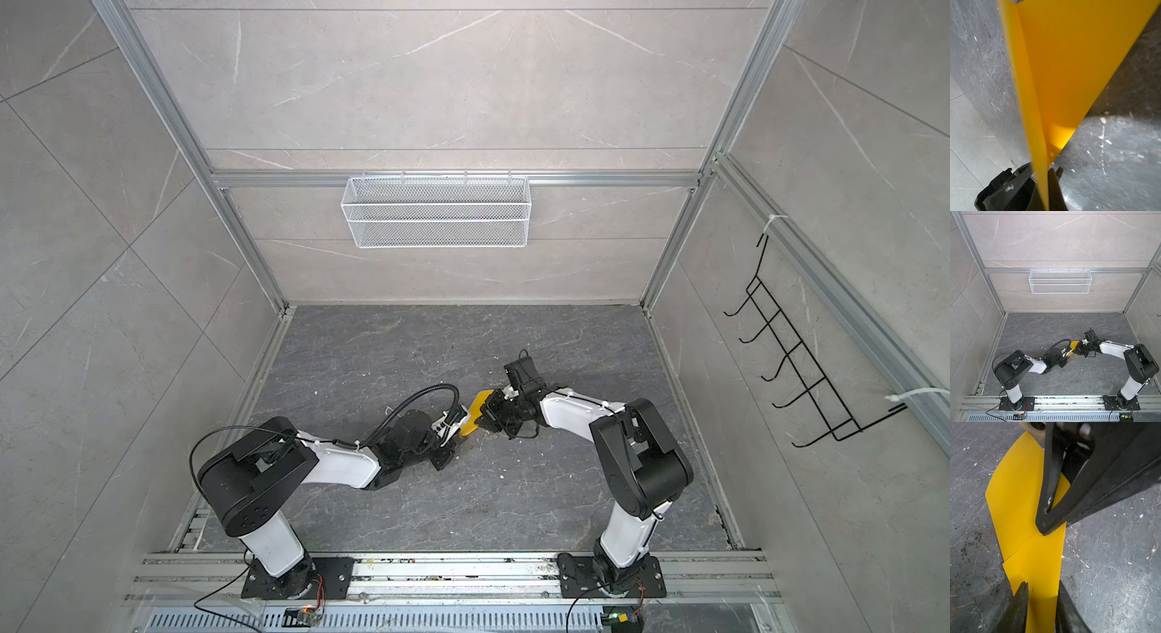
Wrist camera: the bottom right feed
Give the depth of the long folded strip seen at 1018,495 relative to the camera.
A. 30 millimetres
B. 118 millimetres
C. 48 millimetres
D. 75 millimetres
B
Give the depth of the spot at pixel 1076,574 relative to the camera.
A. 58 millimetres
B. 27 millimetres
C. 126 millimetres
C
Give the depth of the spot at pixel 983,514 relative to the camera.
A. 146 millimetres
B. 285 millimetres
A
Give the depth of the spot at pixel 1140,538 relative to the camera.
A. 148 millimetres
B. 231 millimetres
A
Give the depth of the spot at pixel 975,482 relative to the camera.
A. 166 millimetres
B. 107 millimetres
A
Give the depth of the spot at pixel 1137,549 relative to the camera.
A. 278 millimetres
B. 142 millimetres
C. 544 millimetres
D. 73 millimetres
B
